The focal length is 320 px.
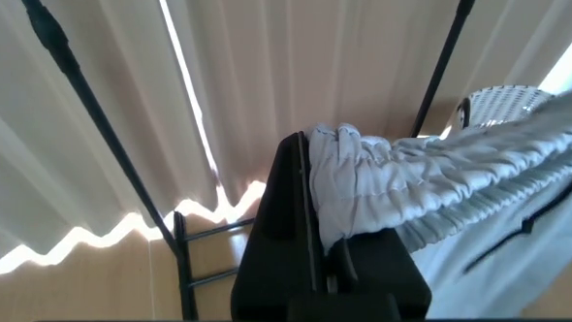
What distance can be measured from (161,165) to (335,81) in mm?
582

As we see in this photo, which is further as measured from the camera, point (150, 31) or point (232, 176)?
point (232, 176)

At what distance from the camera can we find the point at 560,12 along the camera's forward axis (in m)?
0.986

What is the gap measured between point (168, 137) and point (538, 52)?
51.19 inches

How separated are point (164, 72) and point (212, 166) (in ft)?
1.162

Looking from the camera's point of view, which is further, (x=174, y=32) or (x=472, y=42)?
(x=472, y=42)

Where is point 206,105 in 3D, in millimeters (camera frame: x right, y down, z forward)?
(-208, -147, 824)

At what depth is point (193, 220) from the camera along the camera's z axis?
1.136m

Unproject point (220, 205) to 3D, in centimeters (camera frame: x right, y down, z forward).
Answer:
(-23.5, 15.8, 114.2)

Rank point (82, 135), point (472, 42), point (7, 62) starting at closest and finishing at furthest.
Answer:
point (7, 62) < point (82, 135) < point (472, 42)

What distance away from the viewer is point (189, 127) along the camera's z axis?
867mm

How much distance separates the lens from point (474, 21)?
35.78 inches

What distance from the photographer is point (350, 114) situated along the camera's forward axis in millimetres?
1037

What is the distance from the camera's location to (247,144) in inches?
39.18

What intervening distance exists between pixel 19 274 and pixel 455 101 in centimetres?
160.2

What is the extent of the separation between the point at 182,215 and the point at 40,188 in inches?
16.75

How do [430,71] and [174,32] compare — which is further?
[430,71]

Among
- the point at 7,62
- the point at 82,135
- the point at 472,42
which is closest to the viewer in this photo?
the point at 7,62

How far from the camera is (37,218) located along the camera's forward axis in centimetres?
97.2

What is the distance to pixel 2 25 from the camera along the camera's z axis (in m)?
0.584

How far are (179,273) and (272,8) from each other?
2.619ft

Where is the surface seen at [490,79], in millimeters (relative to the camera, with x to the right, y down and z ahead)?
(737, -296, 1121)

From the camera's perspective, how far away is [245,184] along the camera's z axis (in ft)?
3.732
